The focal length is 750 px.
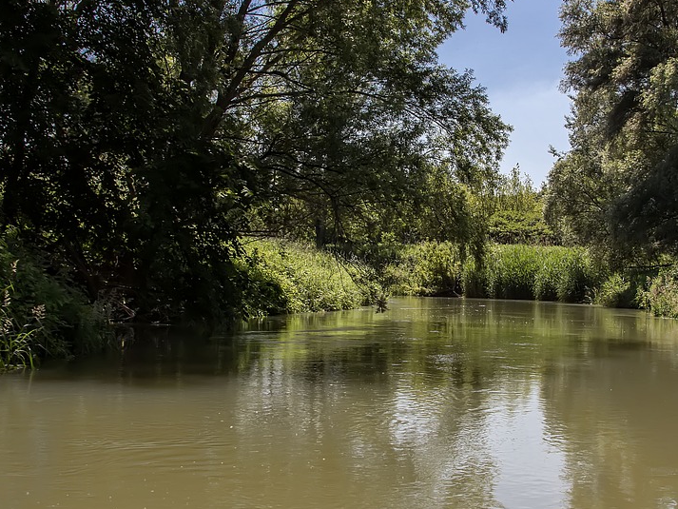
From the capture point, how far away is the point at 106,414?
656 centimetres

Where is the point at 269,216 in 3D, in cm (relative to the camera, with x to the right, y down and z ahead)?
(-183, -105, 2030)

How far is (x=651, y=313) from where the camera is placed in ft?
79.5

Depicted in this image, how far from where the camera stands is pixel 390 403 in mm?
7110

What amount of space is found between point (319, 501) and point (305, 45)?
50.2 feet

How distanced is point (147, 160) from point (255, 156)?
212 inches

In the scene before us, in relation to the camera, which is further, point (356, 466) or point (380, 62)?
point (380, 62)

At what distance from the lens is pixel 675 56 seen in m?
23.4

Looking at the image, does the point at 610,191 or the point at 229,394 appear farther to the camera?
the point at 610,191

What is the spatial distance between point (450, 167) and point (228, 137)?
18.9 ft

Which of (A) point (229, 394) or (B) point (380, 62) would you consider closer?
(A) point (229, 394)

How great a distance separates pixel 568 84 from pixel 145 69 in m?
19.2

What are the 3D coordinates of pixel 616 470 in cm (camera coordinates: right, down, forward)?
(176, 136, 469)

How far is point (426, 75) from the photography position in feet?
57.1

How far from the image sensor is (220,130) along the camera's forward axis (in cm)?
1716

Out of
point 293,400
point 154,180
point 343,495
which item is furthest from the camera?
point 154,180

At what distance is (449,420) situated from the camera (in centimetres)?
633

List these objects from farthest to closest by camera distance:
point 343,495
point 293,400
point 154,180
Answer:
point 154,180
point 293,400
point 343,495

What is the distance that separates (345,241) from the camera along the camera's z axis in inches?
767

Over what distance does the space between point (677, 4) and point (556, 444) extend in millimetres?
24131

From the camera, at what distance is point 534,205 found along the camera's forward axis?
55523mm

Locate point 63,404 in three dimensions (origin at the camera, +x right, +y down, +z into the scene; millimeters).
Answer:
(-2411, 1306, 6967)

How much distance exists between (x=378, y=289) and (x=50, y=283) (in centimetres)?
1770
